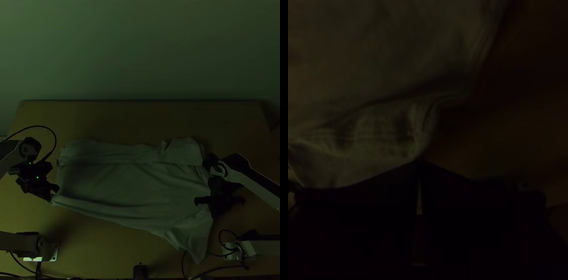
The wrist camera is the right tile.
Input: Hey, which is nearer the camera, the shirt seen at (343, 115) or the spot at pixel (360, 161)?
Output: the shirt seen at (343, 115)
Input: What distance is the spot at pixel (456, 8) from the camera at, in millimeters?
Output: 84 millimeters
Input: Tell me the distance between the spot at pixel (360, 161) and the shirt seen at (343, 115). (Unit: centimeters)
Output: 4.5 centimeters
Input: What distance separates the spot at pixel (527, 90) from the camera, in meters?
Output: 0.121 meters
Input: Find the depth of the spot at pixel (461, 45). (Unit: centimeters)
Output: 10.2 centimeters
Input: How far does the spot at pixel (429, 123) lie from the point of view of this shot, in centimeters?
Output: 12.1 centimeters
